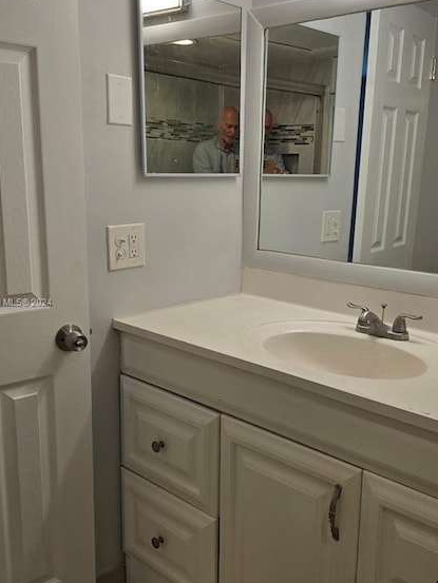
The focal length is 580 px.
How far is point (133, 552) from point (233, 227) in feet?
3.41

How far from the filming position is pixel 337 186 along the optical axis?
1.72 meters

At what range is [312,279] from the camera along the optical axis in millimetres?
1760

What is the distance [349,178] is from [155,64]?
2.05 ft

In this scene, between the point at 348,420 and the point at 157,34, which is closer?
the point at 348,420

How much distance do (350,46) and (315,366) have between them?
0.89 metres

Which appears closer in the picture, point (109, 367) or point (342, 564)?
point (342, 564)

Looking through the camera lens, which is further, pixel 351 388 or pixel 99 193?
pixel 99 193

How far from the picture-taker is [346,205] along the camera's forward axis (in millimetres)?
1705

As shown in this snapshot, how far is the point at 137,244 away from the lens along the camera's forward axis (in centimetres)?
165

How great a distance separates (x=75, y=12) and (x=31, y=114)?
0.26m

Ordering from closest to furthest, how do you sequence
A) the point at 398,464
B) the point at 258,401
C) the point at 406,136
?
the point at 398,464
the point at 258,401
the point at 406,136

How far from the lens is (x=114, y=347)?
165 centimetres

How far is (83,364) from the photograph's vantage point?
4.99 feet

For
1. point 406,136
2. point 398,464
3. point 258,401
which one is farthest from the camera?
point 406,136

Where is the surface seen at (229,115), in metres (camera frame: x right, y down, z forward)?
(0.03, -0.54, 1.79)

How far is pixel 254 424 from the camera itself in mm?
1333

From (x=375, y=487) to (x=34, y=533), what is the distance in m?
0.90

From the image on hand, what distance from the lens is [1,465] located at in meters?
1.41

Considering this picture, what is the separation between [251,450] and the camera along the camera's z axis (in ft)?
4.40

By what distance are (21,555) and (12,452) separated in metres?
0.28

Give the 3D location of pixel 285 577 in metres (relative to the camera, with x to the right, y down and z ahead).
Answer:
(0.15, 0.65, 1.31)

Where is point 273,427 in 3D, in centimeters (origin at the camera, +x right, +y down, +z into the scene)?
(12, 30, 129)
